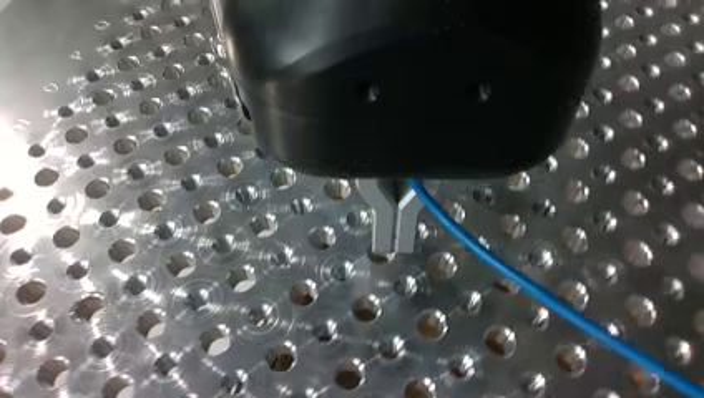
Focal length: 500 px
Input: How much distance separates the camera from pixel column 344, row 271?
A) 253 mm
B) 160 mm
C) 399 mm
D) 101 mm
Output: B) 160 mm
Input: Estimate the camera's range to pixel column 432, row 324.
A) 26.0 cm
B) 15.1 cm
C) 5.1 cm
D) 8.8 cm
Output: B) 15.1 cm
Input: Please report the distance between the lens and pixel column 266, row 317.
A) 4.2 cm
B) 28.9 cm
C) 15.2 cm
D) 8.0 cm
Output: C) 15.2 cm
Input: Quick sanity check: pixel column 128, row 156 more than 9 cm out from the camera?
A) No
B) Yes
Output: B) Yes
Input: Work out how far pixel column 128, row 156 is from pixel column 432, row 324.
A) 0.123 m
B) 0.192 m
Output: A) 0.123 m
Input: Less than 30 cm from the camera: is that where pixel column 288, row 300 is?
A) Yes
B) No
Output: A) Yes
